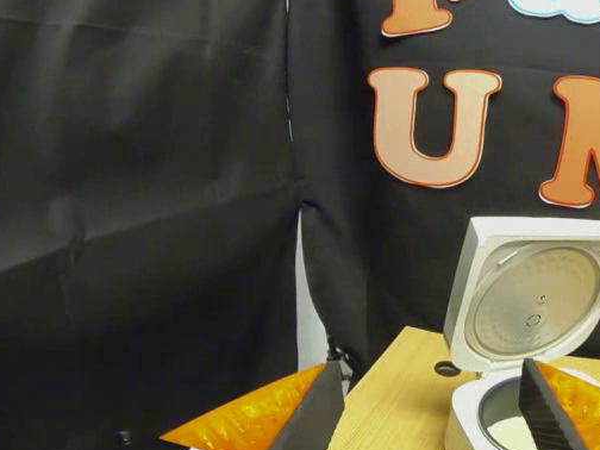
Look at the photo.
### How far into the scene is the spot at pixel x=445, y=205, counting from the camera? Answer in inches.
32.2

### how far away is the spot at pixel x=308, y=219 from the camera in this shot
Answer in inches.
42.6

### Find the difference in distance from the camera, the spot at pixel x=457, y=147 versus the spot at pixel x=487, y=287. Answer in inches.
15.0

### I'm trying to figure out if the spot at pixel x=308, y=124 or the spot at pixel x=197, y=182 is closer to the camera. Which?
spot at pixel x=197, y=182

